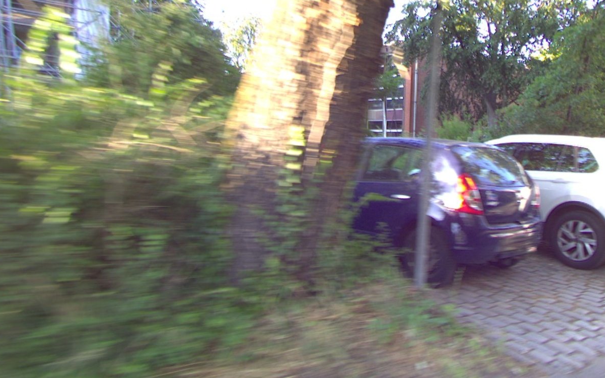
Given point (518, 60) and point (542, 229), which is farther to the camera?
point (518, 60)

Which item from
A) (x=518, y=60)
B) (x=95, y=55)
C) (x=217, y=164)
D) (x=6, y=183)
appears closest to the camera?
(x=6, y=183)

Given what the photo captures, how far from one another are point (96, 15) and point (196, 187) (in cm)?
214

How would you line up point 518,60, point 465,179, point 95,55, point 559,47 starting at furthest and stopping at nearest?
point 518,60, point 559,47, point 95,55, point 465,179

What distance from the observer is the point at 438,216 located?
494 centimetres

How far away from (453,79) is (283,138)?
29913 mm

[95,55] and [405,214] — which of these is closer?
[405,214]

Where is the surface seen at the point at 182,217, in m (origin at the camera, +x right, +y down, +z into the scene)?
(-0.78, 0.18, 3.44)

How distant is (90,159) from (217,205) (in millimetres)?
769

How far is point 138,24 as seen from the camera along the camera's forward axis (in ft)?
19.8

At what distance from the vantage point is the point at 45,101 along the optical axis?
370cm

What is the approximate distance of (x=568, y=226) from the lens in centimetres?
622

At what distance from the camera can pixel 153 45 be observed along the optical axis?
6217mm

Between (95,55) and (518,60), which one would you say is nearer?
(95,55)

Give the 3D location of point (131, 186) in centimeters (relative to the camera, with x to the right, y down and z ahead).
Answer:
(-116, -2, 359)

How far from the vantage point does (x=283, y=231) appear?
23.2 ft

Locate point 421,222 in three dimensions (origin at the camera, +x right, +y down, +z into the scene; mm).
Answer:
(1277, 352, 5308)

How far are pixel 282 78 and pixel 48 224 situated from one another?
149cm

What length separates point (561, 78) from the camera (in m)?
13.7

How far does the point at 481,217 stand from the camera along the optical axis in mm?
4735

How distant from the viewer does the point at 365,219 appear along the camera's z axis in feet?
18.9

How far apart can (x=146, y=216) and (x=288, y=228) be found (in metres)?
3.74

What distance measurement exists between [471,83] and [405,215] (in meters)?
24.5
